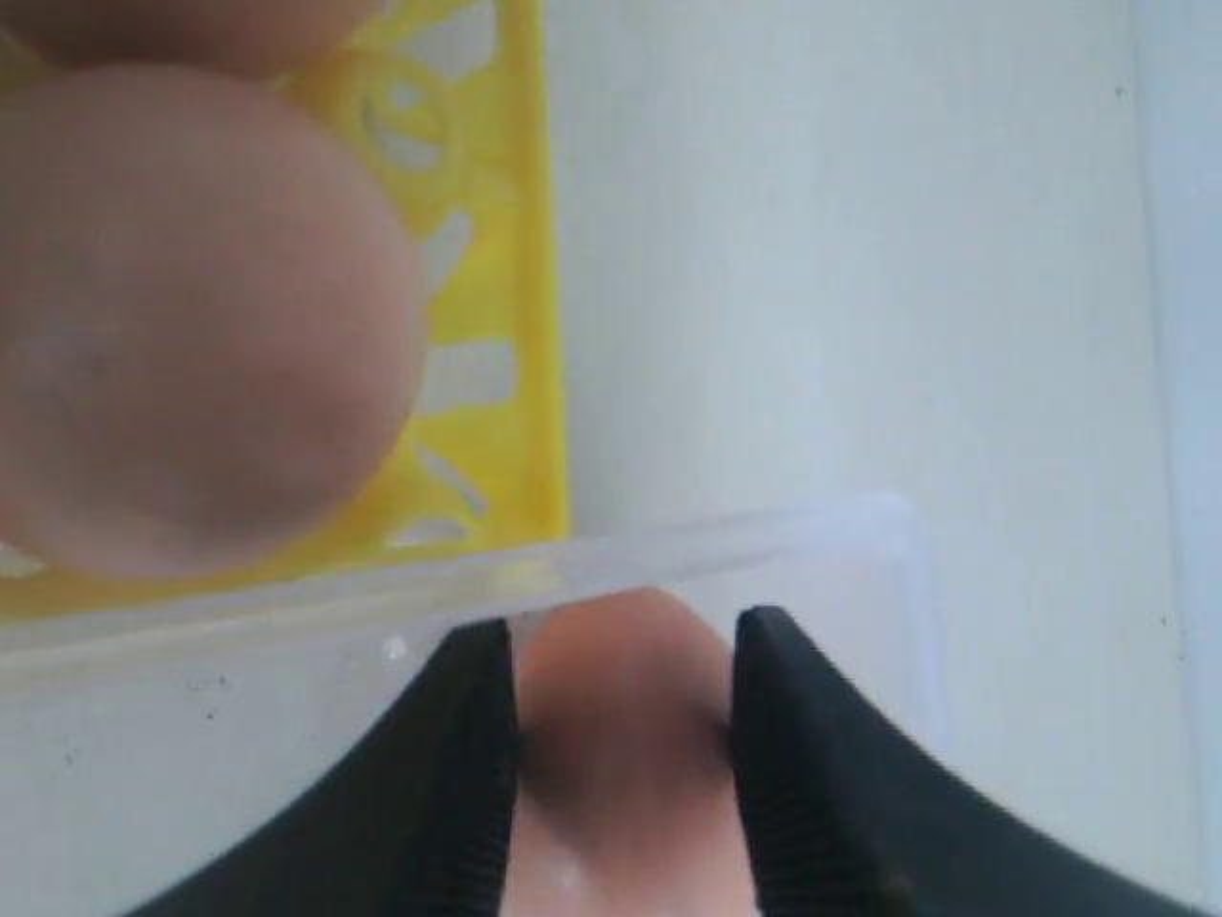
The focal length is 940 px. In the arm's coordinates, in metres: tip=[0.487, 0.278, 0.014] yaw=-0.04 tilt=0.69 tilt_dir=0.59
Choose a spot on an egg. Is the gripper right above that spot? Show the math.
Egg: at (625, 820)
Going straight down, the gripper lands at: (620, 685)
Gap right in the image ≈ -0.012 m
Gap up in the image ≈ -0.009 m
Image right, in the arm's axes = (cos(yaw), sin(yaw)) = (cos(-0.04), sin(-0.04)) = (0.999, -0.040)
Image up, in the arm's axes = (-sin(yaw), cos(yaw)) = (0.040, 0.999)
Move = gap right · image right + gap up · image up = -0.012 · (0.999, -0.040) + (-0.009) · (0.040, 0.999) = (-0.012, -0.009) m
New position = tip + move = (0.487, 0.278) + (-0.012, -0.009) = (0.475, 0.269) m
Length of the move = √((-0.012)² + (-0.009)²) = 0.015 m
Lined up (within 0.02 m)? 0.015 < 0.02, so yes
